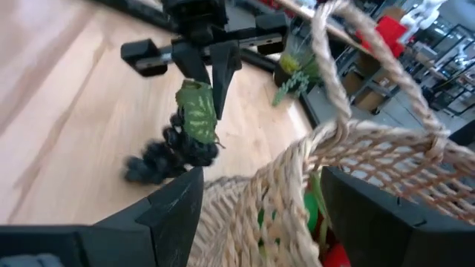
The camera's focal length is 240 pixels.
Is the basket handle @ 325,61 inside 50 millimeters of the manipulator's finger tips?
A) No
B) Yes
A
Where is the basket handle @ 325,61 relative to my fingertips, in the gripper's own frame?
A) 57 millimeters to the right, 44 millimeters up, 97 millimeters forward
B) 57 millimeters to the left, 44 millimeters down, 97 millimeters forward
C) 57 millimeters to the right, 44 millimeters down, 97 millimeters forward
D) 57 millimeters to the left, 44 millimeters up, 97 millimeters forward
A
